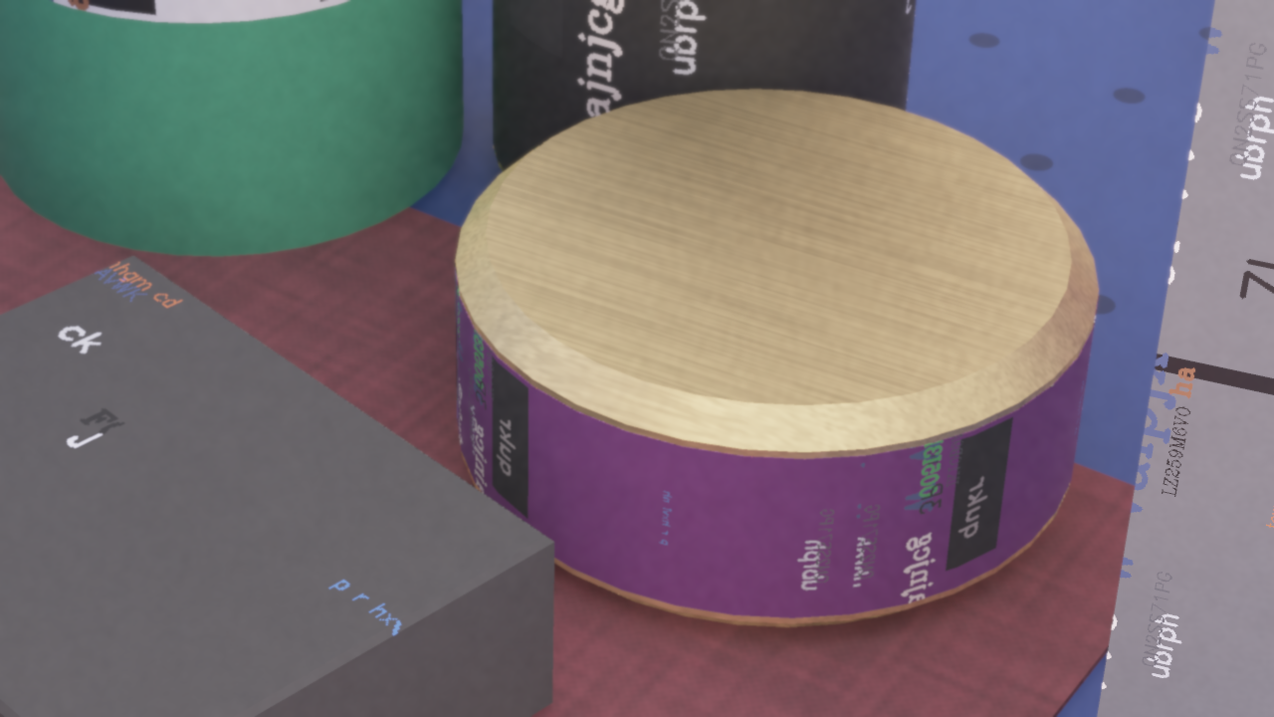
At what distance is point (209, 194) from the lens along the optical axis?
41.1 cm

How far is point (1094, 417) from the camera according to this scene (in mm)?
391

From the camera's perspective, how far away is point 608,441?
0.34 m

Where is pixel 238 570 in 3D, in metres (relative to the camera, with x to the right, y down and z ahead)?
(-0.046, 0.024, 0.315)

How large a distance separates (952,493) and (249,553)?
0.285 feet

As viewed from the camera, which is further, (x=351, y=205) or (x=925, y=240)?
(x=351, y=205)

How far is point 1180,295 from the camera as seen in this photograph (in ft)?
0.71

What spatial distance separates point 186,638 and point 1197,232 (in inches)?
5.39

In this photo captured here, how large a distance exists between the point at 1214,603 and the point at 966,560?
0.12 meters

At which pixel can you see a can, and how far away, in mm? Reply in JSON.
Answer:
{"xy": [772, 355], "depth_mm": 339}

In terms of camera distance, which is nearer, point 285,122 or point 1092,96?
point 285,122

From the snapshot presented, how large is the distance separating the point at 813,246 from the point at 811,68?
52mm

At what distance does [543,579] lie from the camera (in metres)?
0.32

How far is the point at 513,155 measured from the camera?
42.7cm

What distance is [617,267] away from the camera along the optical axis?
0.35m

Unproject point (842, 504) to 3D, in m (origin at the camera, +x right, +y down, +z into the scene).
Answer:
(0.025, 0.018, 0.335)

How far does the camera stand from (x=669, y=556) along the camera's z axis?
1.120 feet

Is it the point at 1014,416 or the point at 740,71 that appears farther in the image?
the point at 740,71
